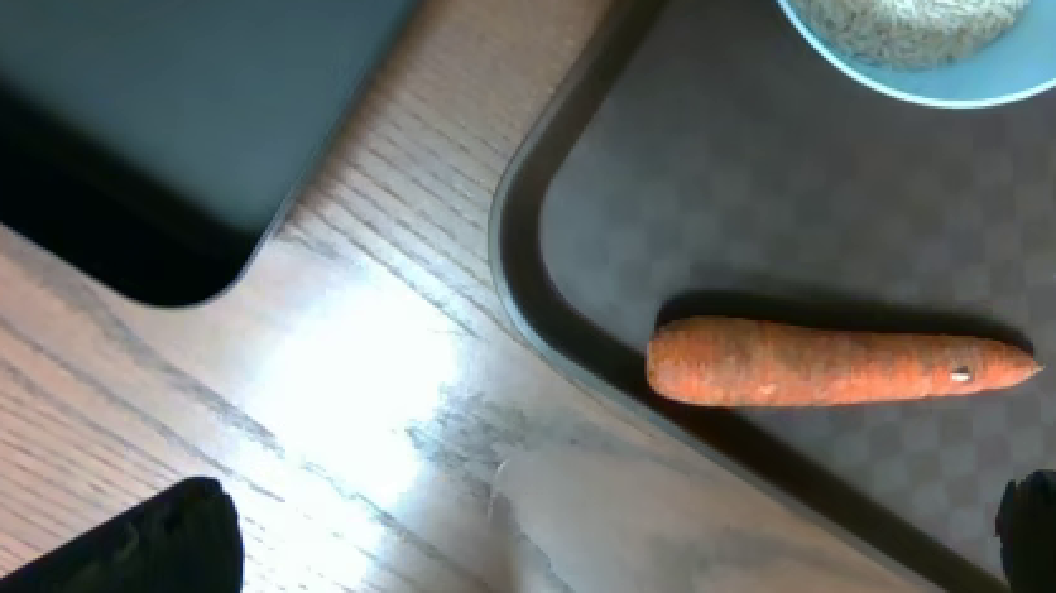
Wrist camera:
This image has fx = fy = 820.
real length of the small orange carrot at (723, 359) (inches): 5.2
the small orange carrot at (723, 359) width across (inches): 0.9
